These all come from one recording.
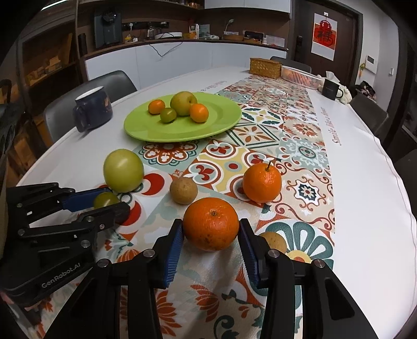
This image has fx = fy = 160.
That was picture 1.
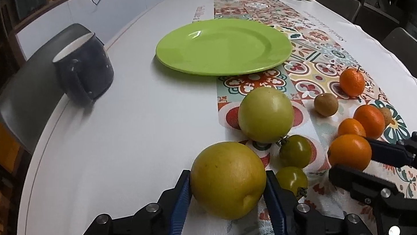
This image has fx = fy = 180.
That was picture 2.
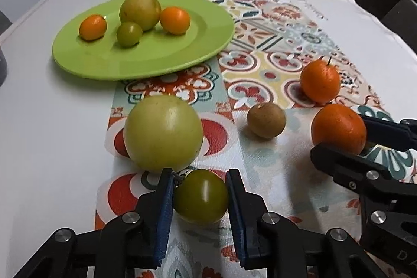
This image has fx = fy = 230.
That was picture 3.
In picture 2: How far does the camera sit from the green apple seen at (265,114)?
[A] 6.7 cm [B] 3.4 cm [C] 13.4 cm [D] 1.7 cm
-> C
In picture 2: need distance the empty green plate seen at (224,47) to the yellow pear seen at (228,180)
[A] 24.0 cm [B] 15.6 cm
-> A
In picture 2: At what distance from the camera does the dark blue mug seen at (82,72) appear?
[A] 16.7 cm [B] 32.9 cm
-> A
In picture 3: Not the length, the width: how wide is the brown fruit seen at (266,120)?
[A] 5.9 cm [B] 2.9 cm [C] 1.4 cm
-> B
